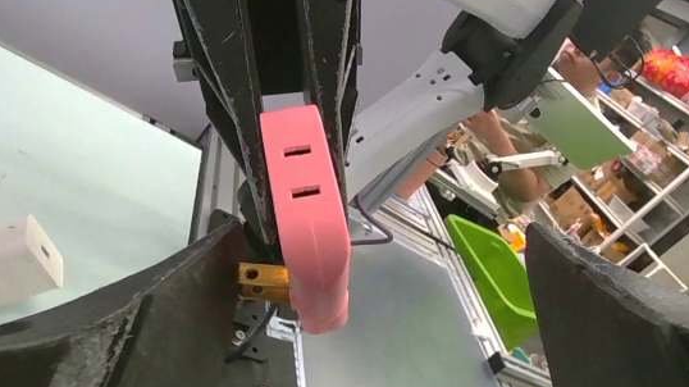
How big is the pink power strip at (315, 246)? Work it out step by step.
Actual size ≈ 6.8 cm
Edges: (290, 108), (331, 329)
Size in the image = √((331 - 290)² + (329 - 108)²) = 225 px
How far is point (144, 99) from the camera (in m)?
0.718
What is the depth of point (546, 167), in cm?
150.5
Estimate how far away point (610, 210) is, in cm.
350.2
